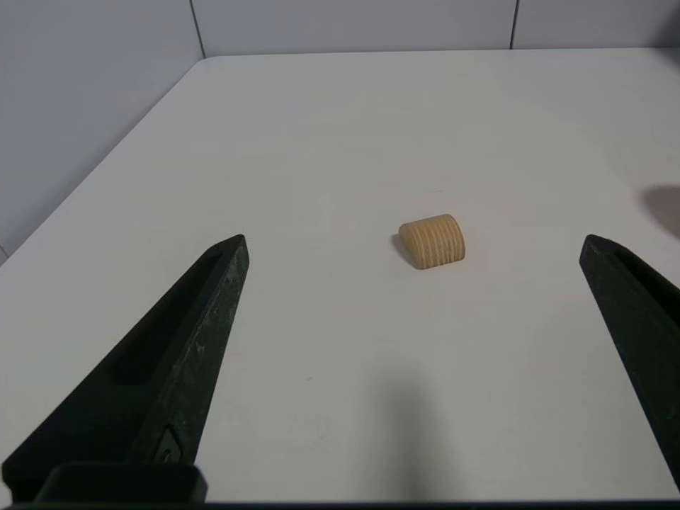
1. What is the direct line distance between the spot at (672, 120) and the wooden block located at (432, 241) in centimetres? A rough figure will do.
32
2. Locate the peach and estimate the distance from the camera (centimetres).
no peach visible
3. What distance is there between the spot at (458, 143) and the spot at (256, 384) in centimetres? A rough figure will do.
28
